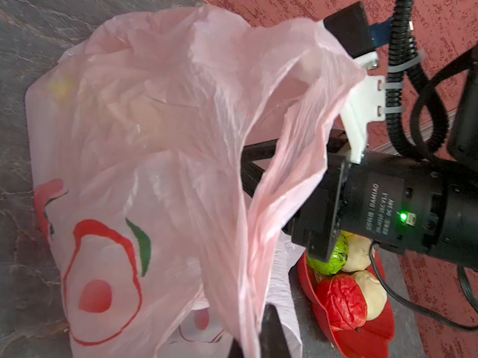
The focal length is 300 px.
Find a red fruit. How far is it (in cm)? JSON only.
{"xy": [341, 299], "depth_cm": 40.3}
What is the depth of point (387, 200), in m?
0.182
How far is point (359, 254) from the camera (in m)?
0.480
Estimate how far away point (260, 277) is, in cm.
8.3
